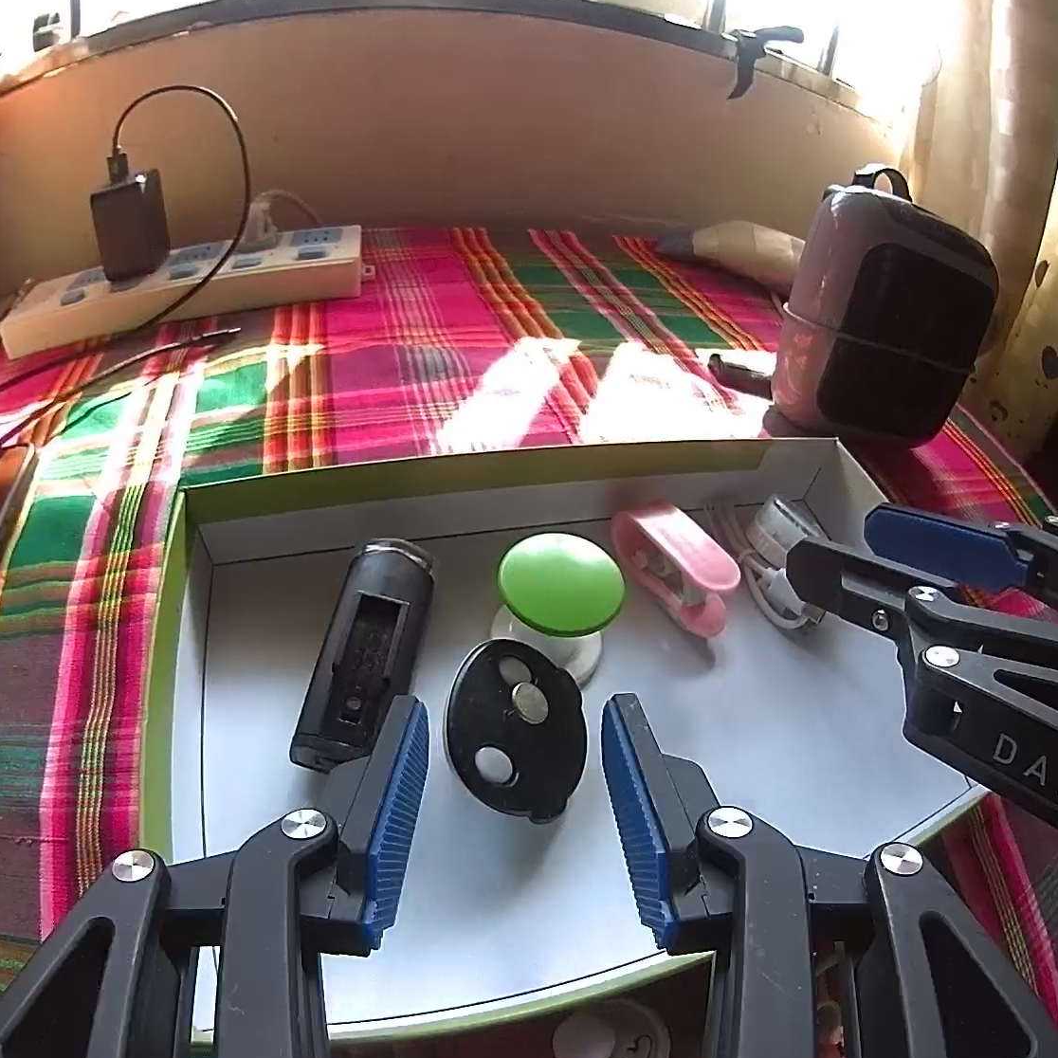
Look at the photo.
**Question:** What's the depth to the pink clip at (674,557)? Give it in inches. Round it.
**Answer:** 7 in.

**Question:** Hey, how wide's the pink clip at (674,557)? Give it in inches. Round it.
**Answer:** 1 in.

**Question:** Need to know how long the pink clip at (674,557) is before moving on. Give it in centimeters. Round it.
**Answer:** 5 cm.

